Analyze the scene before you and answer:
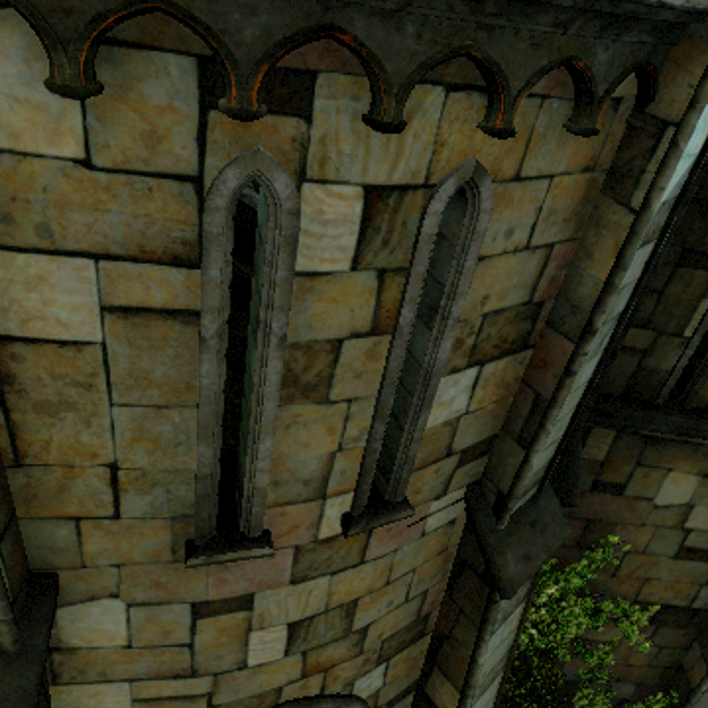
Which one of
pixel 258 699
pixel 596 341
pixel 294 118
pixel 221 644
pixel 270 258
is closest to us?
pixel 294 118

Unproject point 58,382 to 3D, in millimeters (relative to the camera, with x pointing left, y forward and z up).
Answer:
(1407, 3168, -128)

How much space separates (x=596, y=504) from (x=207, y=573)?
4.76 m

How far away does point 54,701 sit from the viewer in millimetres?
4864

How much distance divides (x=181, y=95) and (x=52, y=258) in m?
0.92

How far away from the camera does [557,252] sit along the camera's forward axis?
149 inches

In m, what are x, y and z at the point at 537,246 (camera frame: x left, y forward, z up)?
(-1.10, 3.61, 0.64)

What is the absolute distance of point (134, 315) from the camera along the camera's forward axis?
2964 millimetres

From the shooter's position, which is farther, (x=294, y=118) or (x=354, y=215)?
(x=354, y=215)

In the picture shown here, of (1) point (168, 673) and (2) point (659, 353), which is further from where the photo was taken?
(2) point (659, 353)

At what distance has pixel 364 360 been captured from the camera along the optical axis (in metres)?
3.47

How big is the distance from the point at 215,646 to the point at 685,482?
5.29 m

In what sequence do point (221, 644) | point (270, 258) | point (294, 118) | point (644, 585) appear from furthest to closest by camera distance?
point (644, 585), point (221, 644), point (270, 258), point (294, 118)

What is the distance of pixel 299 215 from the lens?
8.97ft

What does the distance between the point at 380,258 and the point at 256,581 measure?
2.58 metres

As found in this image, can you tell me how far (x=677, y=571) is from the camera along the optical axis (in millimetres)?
7738

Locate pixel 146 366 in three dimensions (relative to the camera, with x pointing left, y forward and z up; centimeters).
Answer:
(99, 315, -5)

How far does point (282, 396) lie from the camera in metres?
3.44

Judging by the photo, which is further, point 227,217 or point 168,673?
point 168,673

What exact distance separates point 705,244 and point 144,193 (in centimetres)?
477

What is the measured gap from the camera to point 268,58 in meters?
2.24

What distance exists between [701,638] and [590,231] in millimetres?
7269

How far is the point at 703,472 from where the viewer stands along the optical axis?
270 inches
